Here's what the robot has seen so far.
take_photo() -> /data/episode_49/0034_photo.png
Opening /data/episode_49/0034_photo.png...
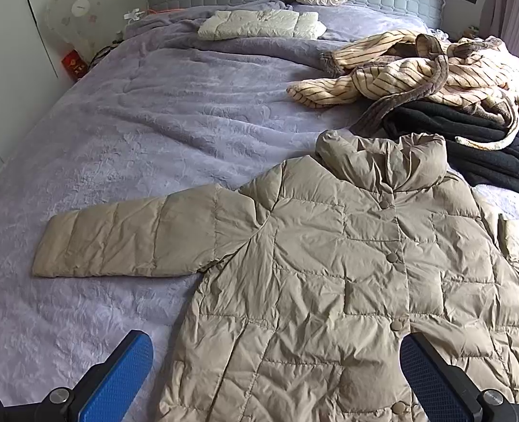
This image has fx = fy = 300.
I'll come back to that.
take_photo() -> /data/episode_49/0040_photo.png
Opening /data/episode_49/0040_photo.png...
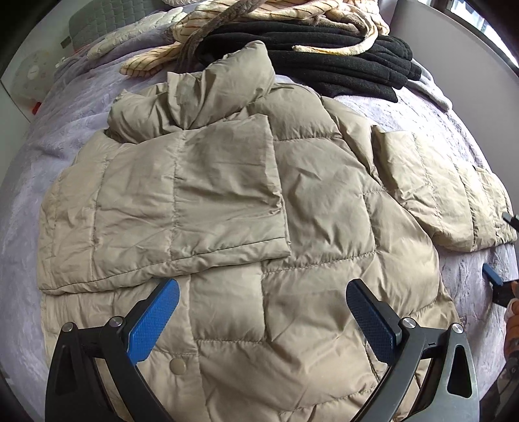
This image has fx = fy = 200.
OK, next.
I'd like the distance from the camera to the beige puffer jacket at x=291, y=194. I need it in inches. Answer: It's 6.3 in away.
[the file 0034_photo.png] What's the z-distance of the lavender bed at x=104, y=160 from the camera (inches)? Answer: Close to 20.3 in.
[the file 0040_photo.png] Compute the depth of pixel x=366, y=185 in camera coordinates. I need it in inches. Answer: Roughly 6.6 in from the viewpoint.
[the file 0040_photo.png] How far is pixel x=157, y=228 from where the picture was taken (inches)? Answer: About 5.9 in from the camera.
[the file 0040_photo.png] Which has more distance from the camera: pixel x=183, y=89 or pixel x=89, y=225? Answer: My answer is pixel x=183, y=89.
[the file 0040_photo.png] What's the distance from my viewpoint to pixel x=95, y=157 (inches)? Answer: Around 7.1 in.
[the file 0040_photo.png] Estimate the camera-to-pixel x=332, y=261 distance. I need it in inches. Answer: Close to 5.7 in.
